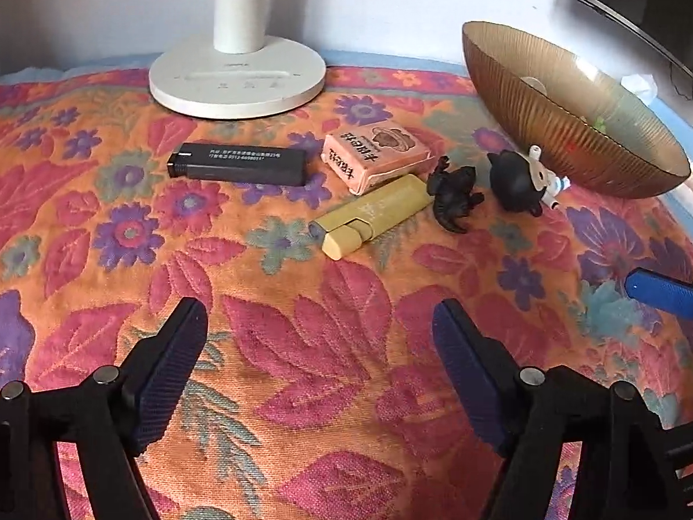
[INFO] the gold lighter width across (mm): 22
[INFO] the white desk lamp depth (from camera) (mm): 277
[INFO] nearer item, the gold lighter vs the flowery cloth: flowery cloth
